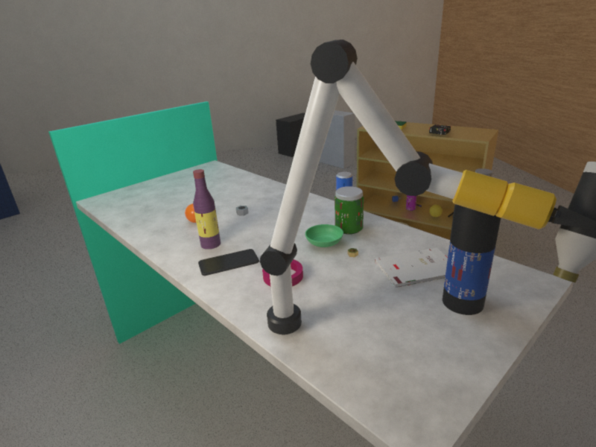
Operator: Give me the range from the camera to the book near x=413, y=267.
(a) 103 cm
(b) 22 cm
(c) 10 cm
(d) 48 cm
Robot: a
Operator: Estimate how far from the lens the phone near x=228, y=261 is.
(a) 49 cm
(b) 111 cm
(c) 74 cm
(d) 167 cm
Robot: b
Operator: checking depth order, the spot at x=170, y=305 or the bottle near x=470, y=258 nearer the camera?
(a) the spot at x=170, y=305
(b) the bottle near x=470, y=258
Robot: b
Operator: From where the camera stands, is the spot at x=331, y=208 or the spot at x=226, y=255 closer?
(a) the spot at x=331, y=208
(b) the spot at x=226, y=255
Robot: b
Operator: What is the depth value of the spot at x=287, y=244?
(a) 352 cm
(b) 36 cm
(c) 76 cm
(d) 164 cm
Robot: c
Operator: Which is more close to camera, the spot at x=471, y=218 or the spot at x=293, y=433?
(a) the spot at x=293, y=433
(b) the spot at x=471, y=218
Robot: b
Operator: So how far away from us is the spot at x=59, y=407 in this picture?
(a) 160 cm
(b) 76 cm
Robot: a
